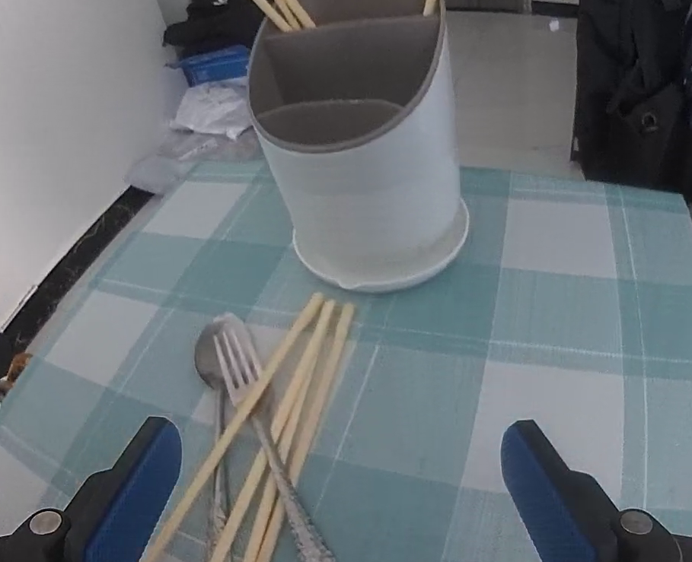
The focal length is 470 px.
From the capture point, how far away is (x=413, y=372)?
0.240 metres

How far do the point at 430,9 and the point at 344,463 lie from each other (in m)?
0.234

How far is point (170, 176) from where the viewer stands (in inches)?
44.39

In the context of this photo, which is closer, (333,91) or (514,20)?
(333,91)

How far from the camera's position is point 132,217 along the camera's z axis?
1219 millimetres

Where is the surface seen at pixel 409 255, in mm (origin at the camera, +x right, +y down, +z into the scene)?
(36, -15, 263)

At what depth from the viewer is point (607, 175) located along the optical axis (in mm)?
447

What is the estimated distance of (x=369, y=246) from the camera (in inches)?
10.05

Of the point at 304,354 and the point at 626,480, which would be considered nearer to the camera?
the point at 626,480

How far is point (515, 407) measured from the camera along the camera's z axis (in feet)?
0.697

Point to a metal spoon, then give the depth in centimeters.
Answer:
(214, 369), 25.4 centimeters

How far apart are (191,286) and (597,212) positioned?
294mm

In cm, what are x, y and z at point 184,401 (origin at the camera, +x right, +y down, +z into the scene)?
(-9.3, 6.8, 25.2)

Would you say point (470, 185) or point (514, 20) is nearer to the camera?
point (470, 185)

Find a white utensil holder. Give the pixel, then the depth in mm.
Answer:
(370,164), 217 mm

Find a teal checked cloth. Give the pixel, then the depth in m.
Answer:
[560, 377], 0.218 m

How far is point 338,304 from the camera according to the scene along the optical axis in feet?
0.935

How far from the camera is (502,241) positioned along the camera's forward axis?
29.7 centimetres

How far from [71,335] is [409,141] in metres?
0.272

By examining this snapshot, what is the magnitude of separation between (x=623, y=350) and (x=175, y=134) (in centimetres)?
128.6
